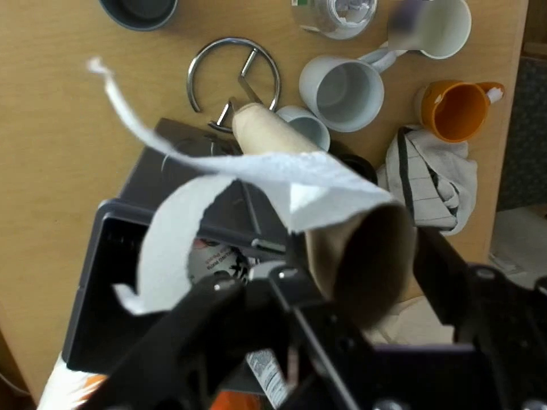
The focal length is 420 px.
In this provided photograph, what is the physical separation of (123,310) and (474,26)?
0.63m

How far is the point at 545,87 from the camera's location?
1.04 m

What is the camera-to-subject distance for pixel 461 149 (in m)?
0.69

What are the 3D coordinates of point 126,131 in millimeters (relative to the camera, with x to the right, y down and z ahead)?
(-213, -106, 612)

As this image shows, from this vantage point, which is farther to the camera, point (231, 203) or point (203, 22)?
point (203, 22)

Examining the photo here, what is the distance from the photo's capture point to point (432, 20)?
22.70 inches

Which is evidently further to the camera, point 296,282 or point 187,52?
point 187,52

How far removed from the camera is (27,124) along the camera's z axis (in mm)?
586

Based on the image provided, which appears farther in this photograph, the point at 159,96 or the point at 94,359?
the point at 159,96

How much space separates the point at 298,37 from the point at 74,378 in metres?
0.60

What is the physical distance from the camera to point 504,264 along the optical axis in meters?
1.32

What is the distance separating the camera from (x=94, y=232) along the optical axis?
0.945ft

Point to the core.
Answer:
(272, 134)

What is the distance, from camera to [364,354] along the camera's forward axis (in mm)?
87

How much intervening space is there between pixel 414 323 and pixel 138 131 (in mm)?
629

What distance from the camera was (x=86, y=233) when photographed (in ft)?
2.19

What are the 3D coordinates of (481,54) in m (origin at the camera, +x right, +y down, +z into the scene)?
(0.328, -0.238, 0.653)

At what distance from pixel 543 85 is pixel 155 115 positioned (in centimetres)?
96.3
